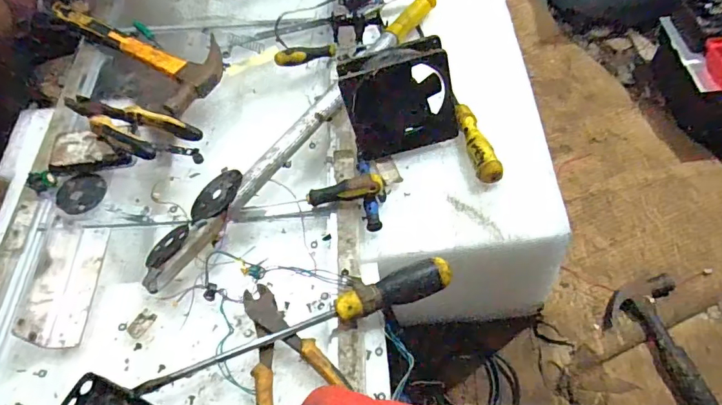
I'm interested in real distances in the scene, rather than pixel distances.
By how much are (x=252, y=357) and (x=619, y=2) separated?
3.877 feet

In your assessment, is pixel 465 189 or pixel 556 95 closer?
pixel 465 189

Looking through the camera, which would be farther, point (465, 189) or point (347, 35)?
point (347, 35)

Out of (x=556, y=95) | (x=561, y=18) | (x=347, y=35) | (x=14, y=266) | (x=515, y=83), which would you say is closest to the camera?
(x=14, y=266)

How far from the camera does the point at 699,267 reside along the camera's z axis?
0.754 m

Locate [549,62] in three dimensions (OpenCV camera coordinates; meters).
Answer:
(0.437, -0.325, 1.083)

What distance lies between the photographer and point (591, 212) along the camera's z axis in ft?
2.684

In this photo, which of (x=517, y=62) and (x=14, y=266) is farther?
(x=517, y=62)

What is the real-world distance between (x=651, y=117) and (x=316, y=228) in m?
0.813

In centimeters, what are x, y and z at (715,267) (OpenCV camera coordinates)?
(57.3, 10.5, 75.3)

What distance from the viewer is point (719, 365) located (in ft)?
2.246

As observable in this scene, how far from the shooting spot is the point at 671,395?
26.45 inches

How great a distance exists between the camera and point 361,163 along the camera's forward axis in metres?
0.571

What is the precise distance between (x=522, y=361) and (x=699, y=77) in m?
0.604

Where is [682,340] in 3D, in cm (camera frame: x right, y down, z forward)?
(48.5, 20.9, 70.3)

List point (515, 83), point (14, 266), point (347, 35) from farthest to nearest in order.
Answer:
point (347, 35)
point (515, 83)
point (14, 266)

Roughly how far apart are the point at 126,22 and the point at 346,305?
1.897ft

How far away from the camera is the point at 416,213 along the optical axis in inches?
21.05

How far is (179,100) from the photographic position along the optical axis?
1.977ft

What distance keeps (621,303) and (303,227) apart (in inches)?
20.86

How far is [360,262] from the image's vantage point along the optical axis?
0.518m

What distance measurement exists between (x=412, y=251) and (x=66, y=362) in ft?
1.188

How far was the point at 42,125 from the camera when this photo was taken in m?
0.623
